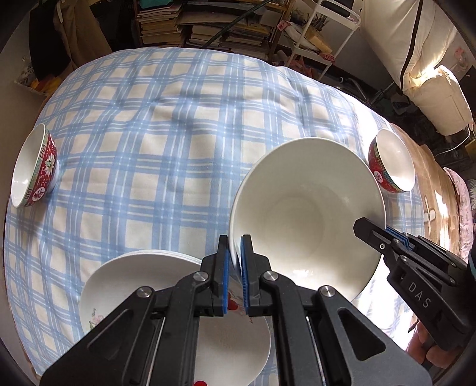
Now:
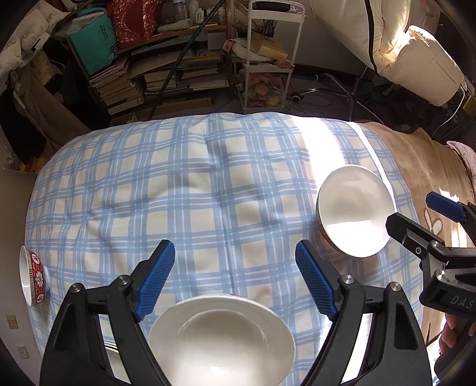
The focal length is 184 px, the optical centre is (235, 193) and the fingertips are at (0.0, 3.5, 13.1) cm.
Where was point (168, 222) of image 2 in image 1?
[264, 121]
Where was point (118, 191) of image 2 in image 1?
[204, 86]
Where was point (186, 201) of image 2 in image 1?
[279, 112]
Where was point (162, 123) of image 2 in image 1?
[244, 56]
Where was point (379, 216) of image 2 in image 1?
[403, 174]
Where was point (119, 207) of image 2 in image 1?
[205, 98]
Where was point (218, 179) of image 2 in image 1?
[302, 108]
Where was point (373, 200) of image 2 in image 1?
[402, 162]
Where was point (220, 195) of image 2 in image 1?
[303, 119]
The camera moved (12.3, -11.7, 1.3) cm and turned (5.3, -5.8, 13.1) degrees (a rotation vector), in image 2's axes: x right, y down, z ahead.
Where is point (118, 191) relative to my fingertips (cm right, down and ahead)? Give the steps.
Same point in image 1: (204, 86)
Lens distortion: too large to triangulate
Depth by eye ≈ 23.3 cm
Right of the camera ≈ -17.4 cm
Down from the camera ≈ -0.3 cm
Offset = (right, down, depth) - fingertips = (-17.4, -0.3, 23.3) - (0.0, 3.5, 13.1) = (-17.4, -3.8, 10.2) cm
Between the fingers? no
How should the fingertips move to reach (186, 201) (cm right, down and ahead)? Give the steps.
Same point in image 1: (279, 112)
Lens distortion: small
Without the rotation = (279, 112) rotated by (-5.3, 5.8, -13.1) degrees = (279, 120)
Shift in x = 279 - 186 = 93 px
Pixels from centre = 279 - 235 = 44 px
Depth = (focal length * move right - pixels from centre * move ahead) / shift = (184 * 12.3 - 44 * 1.3) / 93 = (2263.2 - 57.2) / 93 = 2206 / 93 = 23.7 cm
Right of the camera = (x - centre x) * depth / focal length = (186 - 235) * 23.7 / 184 = -6.3 cm
Down from the camera = (y - centre y) * depth / focal length = (201 - 193) * 23.7 / 184 = 1.0 cm
Offset = (right, down, depth) - fingertips = (-6.3, 1.0, 23.7) - (0.0, 3.5, 13.1) = (-6.3, -2.5, 10.6) cm
Between the fingers? no
